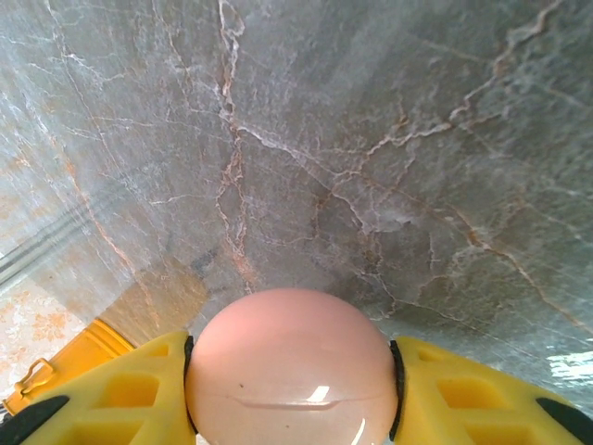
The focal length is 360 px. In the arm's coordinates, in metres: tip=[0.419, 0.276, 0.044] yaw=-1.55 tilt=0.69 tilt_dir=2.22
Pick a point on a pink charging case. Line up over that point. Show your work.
Pink charging case: at (292, 366)
Going straight down, the gripper lands at: (345, 290)
Offset right in the picture ≈ 0.003 m
Offset up in the picture ≈ 0.018 m (as if seen from straight overhead; perspective puts the point's pixel below the landing spot)
Picture right, in the arm's axes = (cos(yaw), sin(yaw)) = (cos(-1.55), sin(-1.55)) = (0.021, -1.000)
Picture up, in the arm's axes = (-sin(yaw), cos(yaw)) = (1.000, 0.021)
Move = offset right * picture right + offset up * picture up = 0.003 * (0.021, -1.000) + 0.018 * (1.000, 0.021) = (0.018, -0.003) m
New position = tip + move = (0.419, 0.276) + (0.018, -0.003) = (0.437, 0.273) m
Length of the move = sqrt(0.018^2 + (-0.003)^2) = 0.018 m
Lined up to begin with (within 0.02 m)? 0.018 < 0.02, so yes
